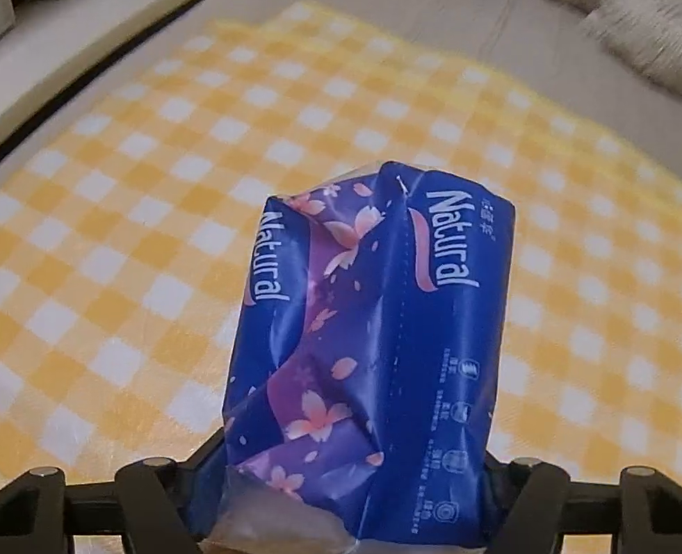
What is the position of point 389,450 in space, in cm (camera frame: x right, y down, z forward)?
(1.0, 3.7, 10.6)

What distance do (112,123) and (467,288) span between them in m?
0.252

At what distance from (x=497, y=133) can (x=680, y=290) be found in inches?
6.27

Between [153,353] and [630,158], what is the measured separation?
354mm

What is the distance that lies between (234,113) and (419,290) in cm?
22.7

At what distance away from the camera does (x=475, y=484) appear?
103mm

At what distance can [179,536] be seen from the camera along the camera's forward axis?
0.229 ft

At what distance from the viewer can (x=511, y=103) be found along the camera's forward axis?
355 mm

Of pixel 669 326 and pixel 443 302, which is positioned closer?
pixel 443 302

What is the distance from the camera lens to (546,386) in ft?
0.731

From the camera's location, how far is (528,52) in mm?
430

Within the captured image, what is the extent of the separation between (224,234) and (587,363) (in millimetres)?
189

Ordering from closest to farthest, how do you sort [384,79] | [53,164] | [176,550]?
[176,550]
[53,164]
[384,79]

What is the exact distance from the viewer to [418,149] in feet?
1.008

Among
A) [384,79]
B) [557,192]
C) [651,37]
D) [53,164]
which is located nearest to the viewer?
[53,164]

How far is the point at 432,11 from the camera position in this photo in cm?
44.8

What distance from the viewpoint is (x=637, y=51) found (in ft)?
1.477

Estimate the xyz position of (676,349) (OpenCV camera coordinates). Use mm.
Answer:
(191, 38, 249)

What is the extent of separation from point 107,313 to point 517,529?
0.188 m

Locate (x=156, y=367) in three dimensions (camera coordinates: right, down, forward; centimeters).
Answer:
(-7.4, 3.5, 19.7)

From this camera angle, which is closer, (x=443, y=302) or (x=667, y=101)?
(x=443, y=302)

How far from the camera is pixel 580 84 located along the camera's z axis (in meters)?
0.412

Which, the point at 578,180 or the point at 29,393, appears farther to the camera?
the point at 578,180
